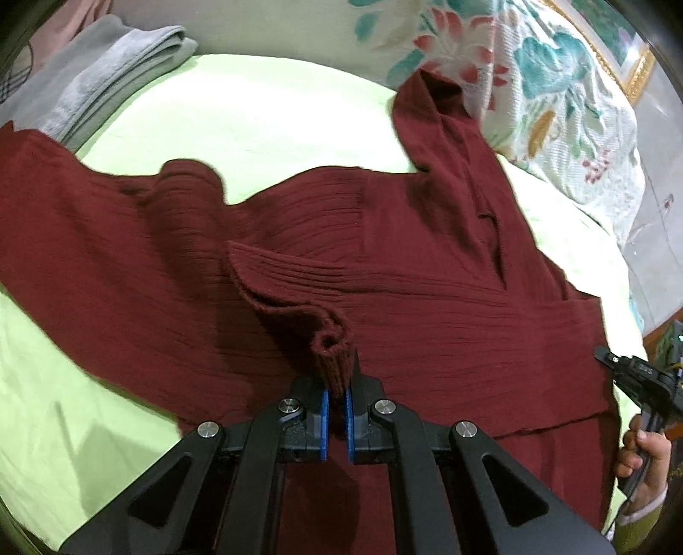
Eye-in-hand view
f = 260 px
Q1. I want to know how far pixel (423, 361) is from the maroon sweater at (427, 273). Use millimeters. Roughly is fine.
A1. The distance of pixel (423, 361) from the maroon sweater at (427, 273) is about 62 millimetres.

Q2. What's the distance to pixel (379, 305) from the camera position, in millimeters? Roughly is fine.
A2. The image puts pixel (379, 305) at a depth of 159 millimetres.

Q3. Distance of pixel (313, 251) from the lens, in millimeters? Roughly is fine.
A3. Pixel (313, 251) sits 155 millimetres from the camera.

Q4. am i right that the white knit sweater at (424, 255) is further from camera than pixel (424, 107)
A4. This image doesn't seem to have a white knit sweater in it.

